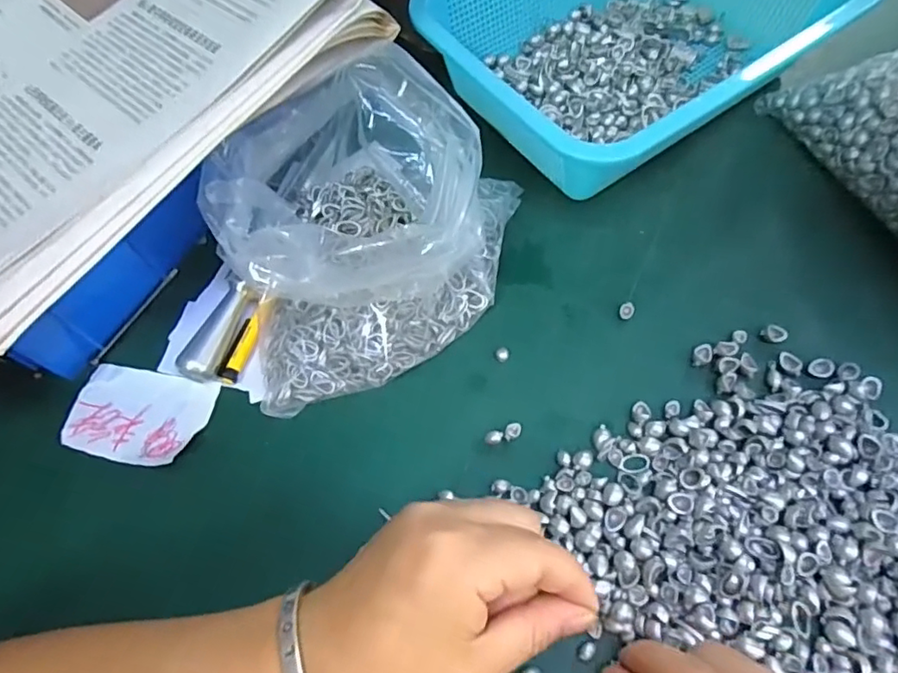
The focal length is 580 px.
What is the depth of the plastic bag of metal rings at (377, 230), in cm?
32.5
